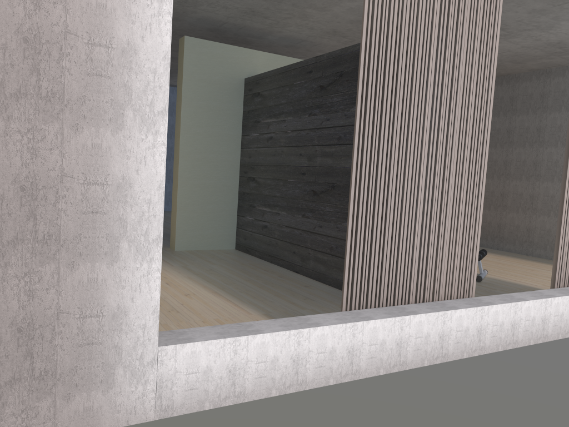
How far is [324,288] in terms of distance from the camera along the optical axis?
441cm

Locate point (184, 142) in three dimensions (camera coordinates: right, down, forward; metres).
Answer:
(-1.18, -0.84, 5.82)

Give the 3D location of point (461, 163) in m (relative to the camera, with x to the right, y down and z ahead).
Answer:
(1.12, -0.32, 3.11)

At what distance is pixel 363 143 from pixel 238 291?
190 centimetres

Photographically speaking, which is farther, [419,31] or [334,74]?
[334,74]

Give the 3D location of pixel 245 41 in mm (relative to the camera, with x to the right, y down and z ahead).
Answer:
(-536, -2353, 6741)

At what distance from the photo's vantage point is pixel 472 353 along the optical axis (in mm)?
3029

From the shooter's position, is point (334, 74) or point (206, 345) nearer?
point (206, 345)

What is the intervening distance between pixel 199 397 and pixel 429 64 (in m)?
2.20

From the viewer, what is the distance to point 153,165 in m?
1.92

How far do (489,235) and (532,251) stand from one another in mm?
771

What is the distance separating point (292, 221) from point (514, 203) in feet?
14.1

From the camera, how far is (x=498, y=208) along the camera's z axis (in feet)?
25.8

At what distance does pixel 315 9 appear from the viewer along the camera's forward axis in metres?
5.28

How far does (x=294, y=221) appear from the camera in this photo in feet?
16.6

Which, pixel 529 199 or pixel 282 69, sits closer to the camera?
pixel 282 69

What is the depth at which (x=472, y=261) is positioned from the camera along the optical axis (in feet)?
10.7

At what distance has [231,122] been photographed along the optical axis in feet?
20.0

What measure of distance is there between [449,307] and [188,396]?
1.65 m

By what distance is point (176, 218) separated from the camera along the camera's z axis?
5864 mm

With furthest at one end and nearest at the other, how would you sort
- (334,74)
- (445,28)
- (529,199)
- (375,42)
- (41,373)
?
(529,199) → (334,74) → (445,28) → (375,42) → (41,373)

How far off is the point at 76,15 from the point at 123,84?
0.89ft

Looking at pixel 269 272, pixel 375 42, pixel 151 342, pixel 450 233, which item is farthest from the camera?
pixel 269 272
